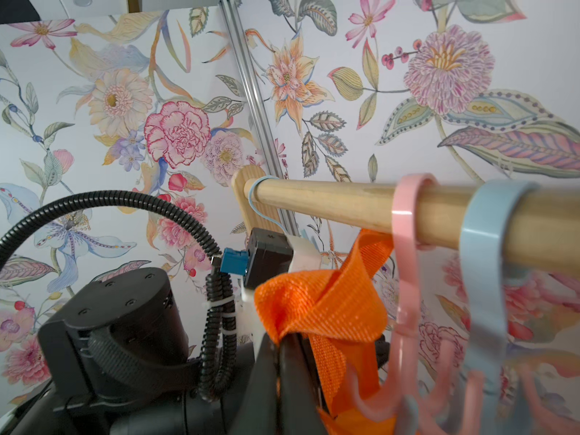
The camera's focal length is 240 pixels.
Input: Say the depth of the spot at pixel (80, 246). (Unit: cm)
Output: 52.6cm
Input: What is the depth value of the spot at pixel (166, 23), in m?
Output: 0.545m
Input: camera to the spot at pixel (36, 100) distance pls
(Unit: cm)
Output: 45.1cm
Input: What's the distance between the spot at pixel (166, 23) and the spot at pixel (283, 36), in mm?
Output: 291mm
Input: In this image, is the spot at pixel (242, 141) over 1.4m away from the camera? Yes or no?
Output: No
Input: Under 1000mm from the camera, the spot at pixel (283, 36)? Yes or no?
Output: Yes
